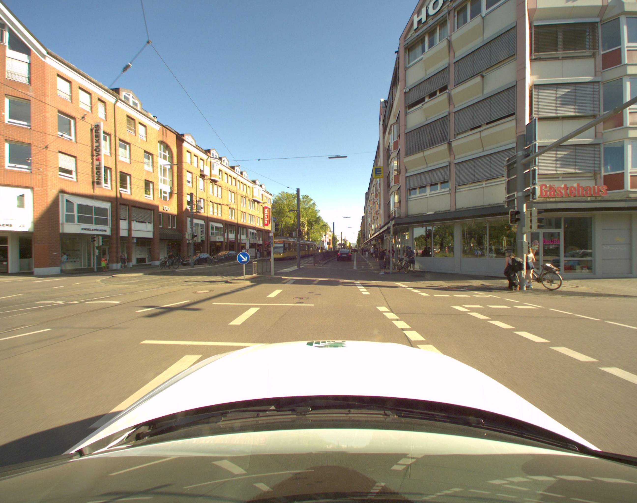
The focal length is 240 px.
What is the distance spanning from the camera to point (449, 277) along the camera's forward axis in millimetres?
12824

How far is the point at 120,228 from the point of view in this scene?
80.1ft

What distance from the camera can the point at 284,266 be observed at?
21047 millimetres

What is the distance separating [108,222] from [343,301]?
1043 inches

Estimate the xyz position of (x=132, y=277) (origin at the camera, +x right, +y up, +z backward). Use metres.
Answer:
(-11.11, -1.60, -13.93)

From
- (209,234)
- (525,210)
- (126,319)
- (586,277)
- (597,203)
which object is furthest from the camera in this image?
(209,234)

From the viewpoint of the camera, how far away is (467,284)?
425 inches

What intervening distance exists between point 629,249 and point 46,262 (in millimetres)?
37299

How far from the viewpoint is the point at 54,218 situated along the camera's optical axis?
1894 cm

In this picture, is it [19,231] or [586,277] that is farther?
[19,231]

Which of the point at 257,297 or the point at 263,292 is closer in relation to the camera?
the point at 257,297

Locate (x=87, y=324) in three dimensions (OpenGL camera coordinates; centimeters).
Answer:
(-499, -155, -506)

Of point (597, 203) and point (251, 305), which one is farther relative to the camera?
point (597, 203)

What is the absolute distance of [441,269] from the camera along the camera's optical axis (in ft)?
51.0

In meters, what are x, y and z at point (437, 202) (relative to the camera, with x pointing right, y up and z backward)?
(7.26, 2.98, -15.17)

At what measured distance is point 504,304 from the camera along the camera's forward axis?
6.75m

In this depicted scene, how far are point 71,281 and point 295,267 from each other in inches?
517

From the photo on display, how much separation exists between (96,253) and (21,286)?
17557mm

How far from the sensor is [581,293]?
8548 mm

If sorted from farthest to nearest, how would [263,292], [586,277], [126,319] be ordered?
1. [586,277]
2. [263,292]
3. [126,319]

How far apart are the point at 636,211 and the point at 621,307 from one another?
9358 millimetres

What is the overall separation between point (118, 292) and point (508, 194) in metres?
16.8

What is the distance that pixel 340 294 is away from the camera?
8.44m
